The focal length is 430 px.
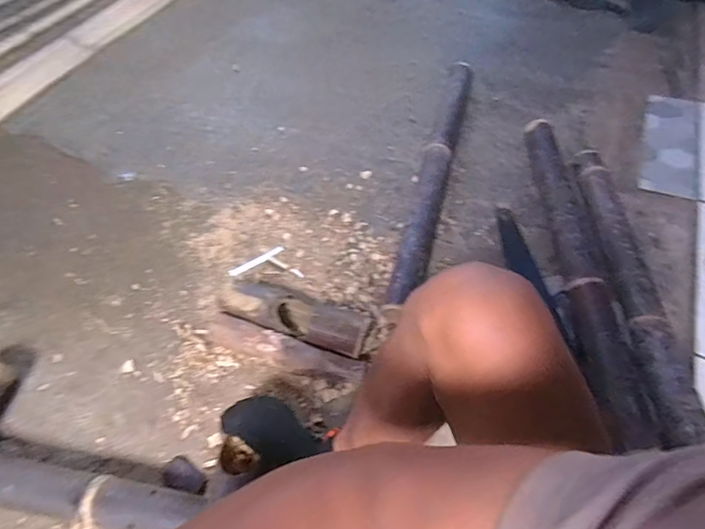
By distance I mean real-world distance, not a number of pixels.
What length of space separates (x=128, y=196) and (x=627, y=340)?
104.6 cm

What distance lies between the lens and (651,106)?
1099 millimetres

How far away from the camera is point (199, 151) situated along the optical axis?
1.033m

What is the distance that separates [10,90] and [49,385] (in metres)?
0.819

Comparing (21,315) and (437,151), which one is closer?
(21,315)

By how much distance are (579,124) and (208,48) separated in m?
1.025

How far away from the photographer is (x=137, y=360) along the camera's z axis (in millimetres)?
767

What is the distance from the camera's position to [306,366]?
0.736m

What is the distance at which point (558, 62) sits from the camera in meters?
1.231

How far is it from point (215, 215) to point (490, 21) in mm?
948

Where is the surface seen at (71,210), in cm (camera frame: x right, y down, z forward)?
(-60.8, -11.6, 92.9)

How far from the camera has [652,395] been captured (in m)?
0.689

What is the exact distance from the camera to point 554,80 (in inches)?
47.64

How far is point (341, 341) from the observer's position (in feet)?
2.470

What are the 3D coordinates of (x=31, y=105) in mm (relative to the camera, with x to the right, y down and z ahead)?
(-799, -395, 1071)

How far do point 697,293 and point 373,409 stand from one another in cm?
72.1

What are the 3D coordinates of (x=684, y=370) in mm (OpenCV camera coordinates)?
(542, 174, 702)

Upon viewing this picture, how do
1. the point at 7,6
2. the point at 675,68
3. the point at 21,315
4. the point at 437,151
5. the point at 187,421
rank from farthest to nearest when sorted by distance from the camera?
the point at 7,6
the point at 675,68
the point at 437,151
the point at 21,315
the point at 187,421

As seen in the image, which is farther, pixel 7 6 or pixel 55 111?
pixel 7 6

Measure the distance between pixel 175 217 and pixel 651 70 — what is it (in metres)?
1.298

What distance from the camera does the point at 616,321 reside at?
2.572 feet

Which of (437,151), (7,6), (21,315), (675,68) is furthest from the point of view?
(7,6)

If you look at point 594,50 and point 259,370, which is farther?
point 594,50
